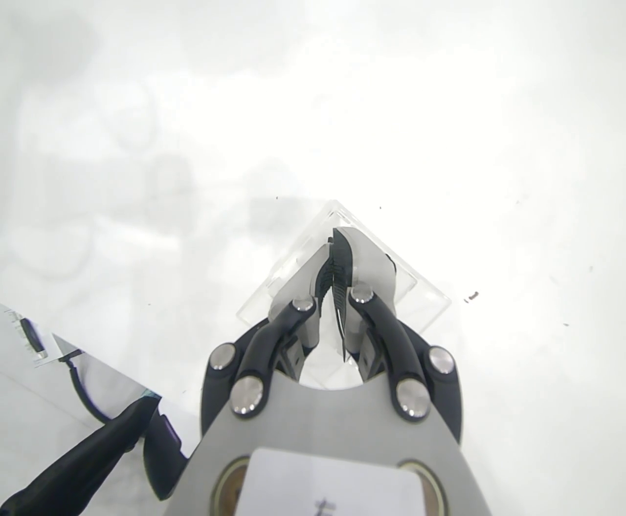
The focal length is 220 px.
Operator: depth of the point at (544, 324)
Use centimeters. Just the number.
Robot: 16.7
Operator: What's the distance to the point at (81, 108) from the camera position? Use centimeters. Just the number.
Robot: 15.9
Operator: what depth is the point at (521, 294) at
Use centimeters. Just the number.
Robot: 16.5
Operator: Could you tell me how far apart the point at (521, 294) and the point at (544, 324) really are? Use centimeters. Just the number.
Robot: 3.0
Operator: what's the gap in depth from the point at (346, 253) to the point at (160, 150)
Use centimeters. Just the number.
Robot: 5.5
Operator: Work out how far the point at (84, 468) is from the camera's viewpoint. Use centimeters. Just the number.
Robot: 52.2
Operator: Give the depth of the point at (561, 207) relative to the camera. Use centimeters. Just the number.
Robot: 15.9
